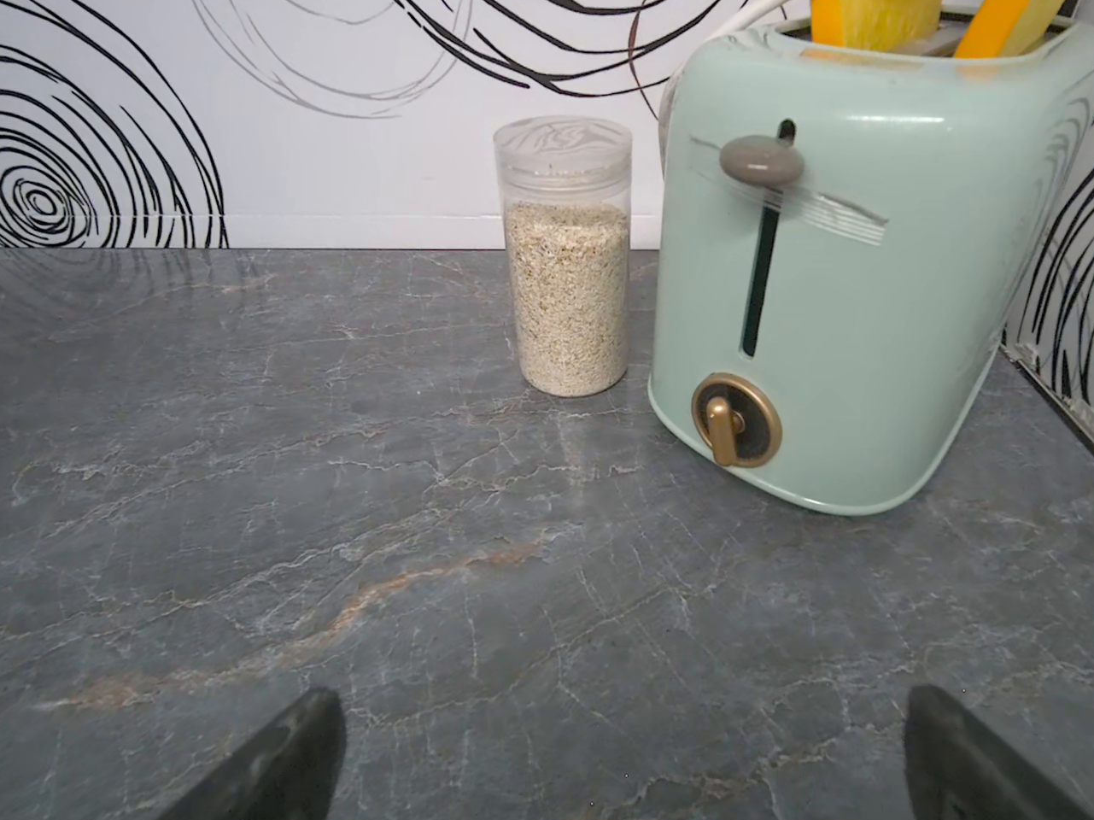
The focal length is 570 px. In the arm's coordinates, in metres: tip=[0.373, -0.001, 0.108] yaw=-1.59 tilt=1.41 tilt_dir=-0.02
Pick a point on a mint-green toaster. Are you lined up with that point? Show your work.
Mint-green toaster: pixel (851, 270)
Spot straight below the gripper: below the picture
Error right in the picture ≈ 0.069 m
Error up in the picture ≈ 0.114 m
Picture right, in the arm's axes = (cos(yaw), sin(yaw)) = (cos(-1.59), sin(-1.59)) = (-0.019, -1.000)
Picture up, in the arm's axes = (-sin(yaw), cos(yaw)) = (1.000, -0.019)
Move = error right × picture right + error up × picture up = 0.069 × (-0.019, -1.000) + 0.114 × (1.000, -0.019) = (0.113, -0.071) m
Goal = tip + move = (0.373, -0.001) + (0.113, -0.071) = (0.486, -0.072) m
Length of the move = √(0.113² + (-0.071)²) = 0.133 m
Lined up (within 0.02 m)? 0.133 ≥ 0.02, so no
